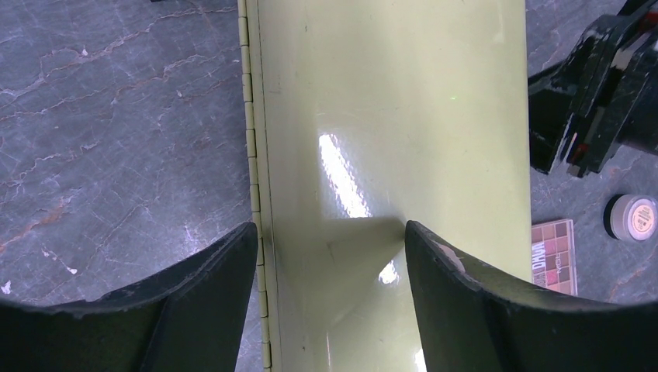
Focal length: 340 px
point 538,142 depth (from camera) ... 24 centimeters
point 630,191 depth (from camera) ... 45 centimeters
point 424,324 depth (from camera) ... 12 centimeters
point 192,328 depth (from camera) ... 8 centimeters
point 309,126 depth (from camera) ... 13 centimeters
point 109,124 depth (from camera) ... 29 centimeters
